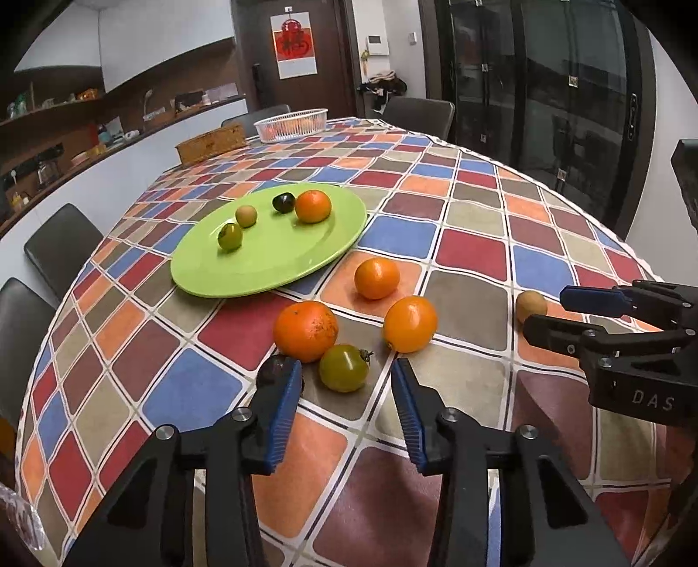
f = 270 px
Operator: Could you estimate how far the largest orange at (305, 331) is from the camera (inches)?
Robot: Somewhere near 5.9 inches.
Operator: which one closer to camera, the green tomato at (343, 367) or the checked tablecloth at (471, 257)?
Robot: The nearer one is the green tomato.
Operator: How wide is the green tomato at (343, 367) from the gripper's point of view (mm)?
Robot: Probably around 27 millimetres.
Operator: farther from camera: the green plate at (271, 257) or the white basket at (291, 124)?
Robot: The white basket, it's more distant.
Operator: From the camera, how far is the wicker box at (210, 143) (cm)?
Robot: Roughly 74.8 centimetres from the viewpoint.
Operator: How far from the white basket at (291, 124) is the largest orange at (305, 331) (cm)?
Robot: Looks like 79.8 centimetres.
